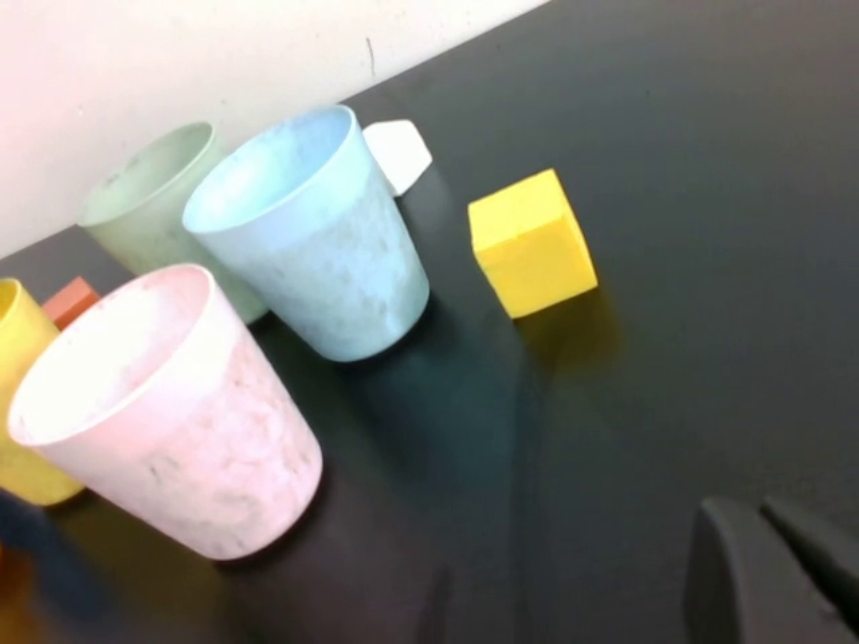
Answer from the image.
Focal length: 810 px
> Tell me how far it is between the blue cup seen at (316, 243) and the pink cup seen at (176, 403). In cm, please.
Somewhere around 8.7 cm.
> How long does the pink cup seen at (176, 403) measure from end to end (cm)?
About 10.5 cm.
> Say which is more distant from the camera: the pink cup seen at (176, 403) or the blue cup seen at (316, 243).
The blue cup is more distant.
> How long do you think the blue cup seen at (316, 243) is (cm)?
Somewhere around 11.1 cm.
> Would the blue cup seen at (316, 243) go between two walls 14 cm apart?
yes
